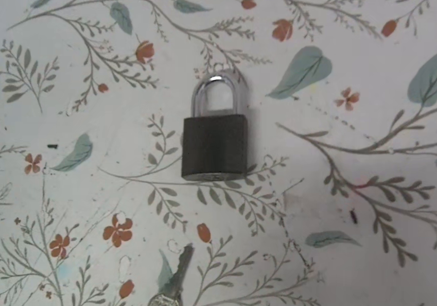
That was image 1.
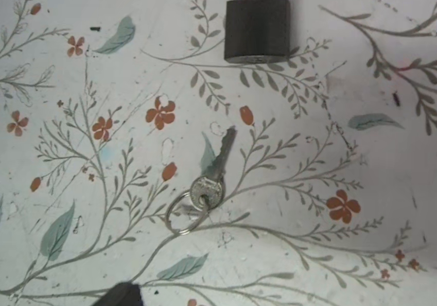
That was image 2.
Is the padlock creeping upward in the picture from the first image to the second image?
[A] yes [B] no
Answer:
A
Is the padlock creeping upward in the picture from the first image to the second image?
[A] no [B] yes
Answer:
B
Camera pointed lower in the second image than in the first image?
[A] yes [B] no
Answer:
A
